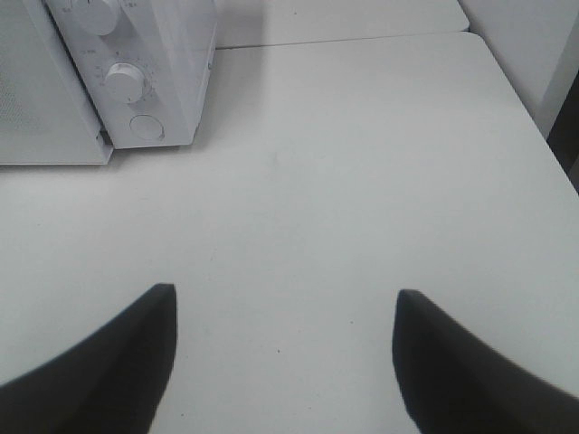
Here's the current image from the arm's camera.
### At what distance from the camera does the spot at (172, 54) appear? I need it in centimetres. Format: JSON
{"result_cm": 46.3}

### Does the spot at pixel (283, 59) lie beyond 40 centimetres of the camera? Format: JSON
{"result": true}

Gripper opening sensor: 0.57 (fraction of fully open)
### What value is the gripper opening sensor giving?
0.57 of fully open.

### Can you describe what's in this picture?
A wide, pale, empty surface fills most of the view, with a light grey panel bearing round knobs at the upper left and two dark gripper fingers reaching in from the bottom.

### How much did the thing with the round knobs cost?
The photo gives no hint of its price, so I can't tell.

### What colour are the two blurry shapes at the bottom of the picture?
They are a dark grey, close to black.

